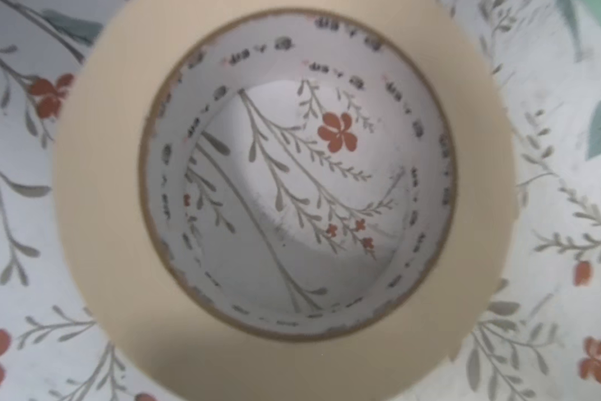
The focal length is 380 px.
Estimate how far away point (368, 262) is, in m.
0.133
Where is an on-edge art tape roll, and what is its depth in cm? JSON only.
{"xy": [212, 306], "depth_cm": 9.0}
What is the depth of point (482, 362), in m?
0.137
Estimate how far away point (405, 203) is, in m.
0.137
